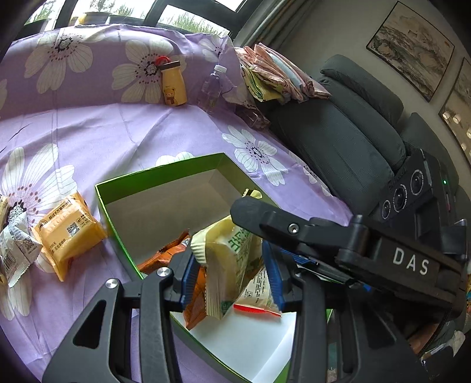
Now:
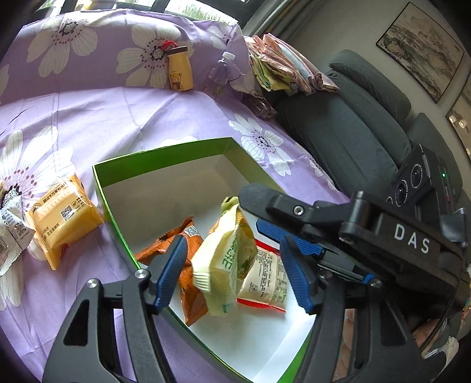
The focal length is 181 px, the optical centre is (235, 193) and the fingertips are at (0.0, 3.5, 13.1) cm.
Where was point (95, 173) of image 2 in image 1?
[97, 192]
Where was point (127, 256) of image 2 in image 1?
[129, 267]
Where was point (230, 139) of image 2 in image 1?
[222, 154]
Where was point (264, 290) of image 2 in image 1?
[259, 296]
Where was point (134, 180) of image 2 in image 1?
[133, 197]
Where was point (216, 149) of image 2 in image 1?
[209, 165]
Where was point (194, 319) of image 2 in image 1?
[194, 323]
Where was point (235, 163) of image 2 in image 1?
[228, 177]
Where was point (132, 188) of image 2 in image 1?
[132, 205]
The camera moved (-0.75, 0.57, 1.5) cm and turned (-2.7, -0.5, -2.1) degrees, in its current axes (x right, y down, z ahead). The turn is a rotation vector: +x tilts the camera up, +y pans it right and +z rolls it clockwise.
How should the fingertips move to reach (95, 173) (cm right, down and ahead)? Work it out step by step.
In image 1: (97, 192)
Lens distortion: too large to triangulate
Estimated depth ≈ 11.9 cm
Right of the camera ≈ -11.9 cm
Down from the camera ≈ -1.6 cm
Offset = (right, down, depth) − fingertips = (-11.9, -1.6, 11.9) − (0.0, 3.5, 13.1) = (-11.9, -5.1, -1.2) cm
Would closing now pinch that exact spot? no
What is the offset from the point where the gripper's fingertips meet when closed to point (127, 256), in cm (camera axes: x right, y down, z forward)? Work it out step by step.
In image 1: (129, 267)
Lens distortion: too large to triangulate
Estimated depth ≈ 11.3 cm
Right of the camera ≈ -8.2 cm
Down from the camera ≈ 4.8 cm
Offset = (right, down, depth) − fingertips = (-8.2, 4.8, 11.3) − (0.0, 3.5, 13.1) = (-8.2, 1.3, -1.8) cm
Would closing now pinch that exact spot? no
